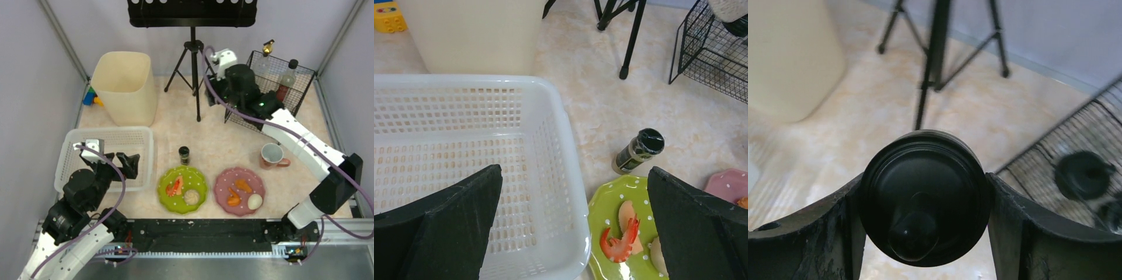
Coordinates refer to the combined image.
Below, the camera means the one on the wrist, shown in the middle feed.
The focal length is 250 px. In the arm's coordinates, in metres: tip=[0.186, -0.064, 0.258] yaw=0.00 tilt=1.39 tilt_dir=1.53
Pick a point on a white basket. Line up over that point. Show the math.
White basket: pixel (438, 93)
Going straight down, the gripper lands at: (532, 235)
Error right in the picture ~ -0.145 m
Error up in the picture ~ 0.158 m
Picture right, in the arm's axes = (cos(yaw), sin(yaw)) = (cos(0.00), sin(0.00)) = (1.000, 0.000)
Picture up, in the arm's axes = (-sin(yaw), cos(yaw)) = (0.000, 1.000)
Move = error right * picture right + error up * picture up = -0.145 * (1.000, 0.000) + 0.158 * (0.000, 1.000) = (-0.145, 0.158) m
Goal = tip + move = (0.186, -0.064) + (-0.145, 0.158) = (0.041, 0.094) m
Length of the move = sqrt((-0.145)**2 + 0.158**2) = 0.214 m
Lined up to begin with (within 0.02 m)? 0.214 >= 0.02, so no
